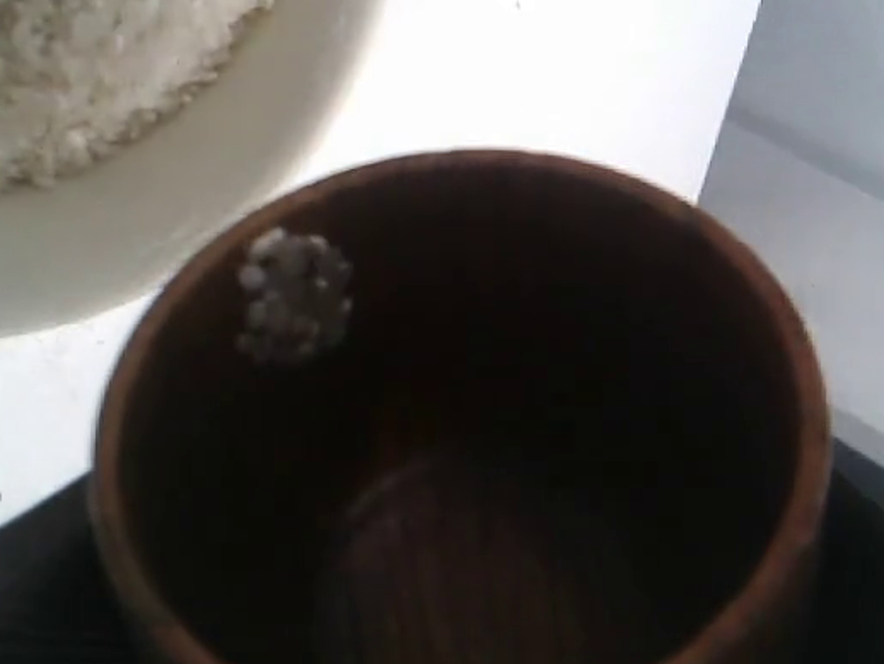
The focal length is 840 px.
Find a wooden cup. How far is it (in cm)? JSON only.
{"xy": [468, 425], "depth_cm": 13.1}
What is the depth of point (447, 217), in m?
0.110
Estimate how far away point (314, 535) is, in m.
0.123
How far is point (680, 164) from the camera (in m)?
0.481
